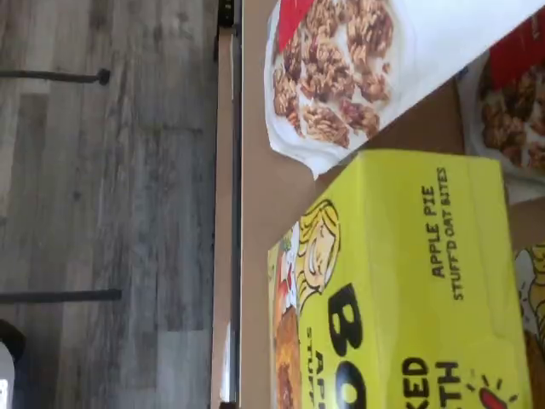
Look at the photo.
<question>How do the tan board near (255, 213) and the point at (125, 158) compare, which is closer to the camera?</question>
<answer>the tan board near (255, 213)</answer>
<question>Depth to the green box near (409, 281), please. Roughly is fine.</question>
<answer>15cm</answer>
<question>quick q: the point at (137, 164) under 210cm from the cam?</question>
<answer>yes</answer>
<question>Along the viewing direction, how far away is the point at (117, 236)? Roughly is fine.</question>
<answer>101cm</answer>
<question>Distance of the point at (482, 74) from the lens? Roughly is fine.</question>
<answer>32cm</answer>
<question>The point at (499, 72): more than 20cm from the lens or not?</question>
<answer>yes</answer>
